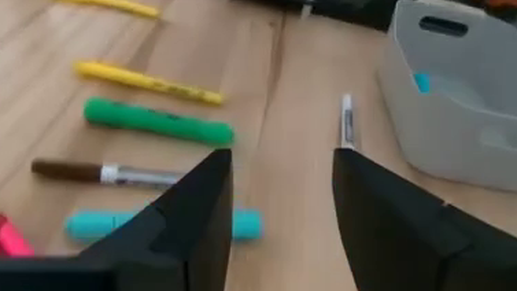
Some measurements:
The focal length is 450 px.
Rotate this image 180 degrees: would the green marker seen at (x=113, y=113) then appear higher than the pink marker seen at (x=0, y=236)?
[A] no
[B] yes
[A]
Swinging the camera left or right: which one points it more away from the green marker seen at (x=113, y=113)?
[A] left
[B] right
[B]
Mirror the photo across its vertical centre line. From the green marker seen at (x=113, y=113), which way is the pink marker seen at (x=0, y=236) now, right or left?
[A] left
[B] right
[B]
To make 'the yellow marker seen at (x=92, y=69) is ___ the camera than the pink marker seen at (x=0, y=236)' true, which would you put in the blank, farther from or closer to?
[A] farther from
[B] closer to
[A]
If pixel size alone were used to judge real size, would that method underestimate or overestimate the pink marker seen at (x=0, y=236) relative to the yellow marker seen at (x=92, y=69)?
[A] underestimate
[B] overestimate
[B]
